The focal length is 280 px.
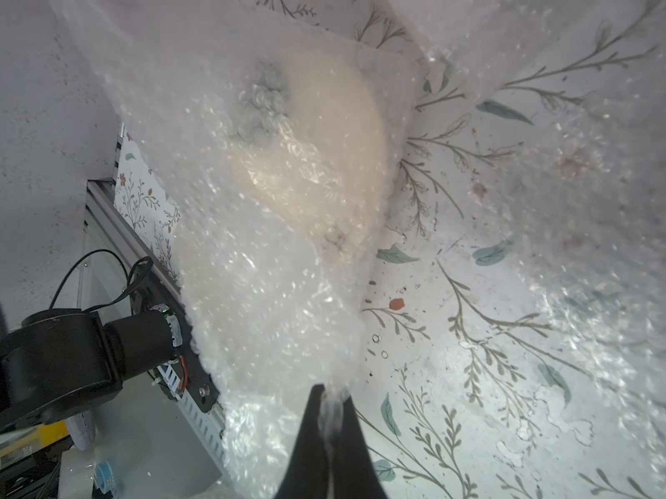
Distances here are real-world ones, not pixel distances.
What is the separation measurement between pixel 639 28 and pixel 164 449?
1.962ft

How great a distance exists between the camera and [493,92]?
0.151 meters

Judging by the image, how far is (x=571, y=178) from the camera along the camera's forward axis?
139mm

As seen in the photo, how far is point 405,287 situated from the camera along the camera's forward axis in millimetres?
190

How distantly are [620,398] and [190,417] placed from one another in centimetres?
41.3

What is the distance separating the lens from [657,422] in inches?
5.24

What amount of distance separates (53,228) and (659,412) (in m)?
0.726

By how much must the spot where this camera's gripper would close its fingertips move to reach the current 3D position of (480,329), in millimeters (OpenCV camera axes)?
(88, -4, 72)

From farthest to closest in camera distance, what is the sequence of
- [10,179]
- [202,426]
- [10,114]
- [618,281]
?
1. [10,179]
2. [10,114]
3. [202,426]
4. [618,281]

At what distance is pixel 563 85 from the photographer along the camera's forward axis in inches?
5.36

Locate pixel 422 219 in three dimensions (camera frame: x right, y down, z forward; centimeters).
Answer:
(5.7, -1.8, 17.9)

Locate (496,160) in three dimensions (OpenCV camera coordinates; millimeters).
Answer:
(90, -46, 154)

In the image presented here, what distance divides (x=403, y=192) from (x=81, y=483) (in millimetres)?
783

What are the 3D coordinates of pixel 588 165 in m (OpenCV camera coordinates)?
(0.123, -0.038, 0.135)

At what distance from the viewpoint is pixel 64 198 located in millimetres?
464

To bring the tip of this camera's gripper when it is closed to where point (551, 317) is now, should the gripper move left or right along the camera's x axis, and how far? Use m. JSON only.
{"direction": "right", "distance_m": 0.116}

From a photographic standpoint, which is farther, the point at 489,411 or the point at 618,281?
the point at 489,411

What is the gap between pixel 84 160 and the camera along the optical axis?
46.0cm

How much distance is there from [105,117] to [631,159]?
62.4cm

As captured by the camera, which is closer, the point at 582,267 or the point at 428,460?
the point at 582,267

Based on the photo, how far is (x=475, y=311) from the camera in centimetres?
16.9

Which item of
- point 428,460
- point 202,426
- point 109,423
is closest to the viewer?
point 428,460

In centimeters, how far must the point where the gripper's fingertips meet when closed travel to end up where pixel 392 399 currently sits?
12.8

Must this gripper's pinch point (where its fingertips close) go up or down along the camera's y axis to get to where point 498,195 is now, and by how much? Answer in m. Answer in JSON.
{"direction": "up", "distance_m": 0.077}

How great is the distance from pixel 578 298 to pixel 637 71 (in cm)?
9.9

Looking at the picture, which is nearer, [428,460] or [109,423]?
[428,460]

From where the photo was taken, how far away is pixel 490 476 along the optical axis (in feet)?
0.574
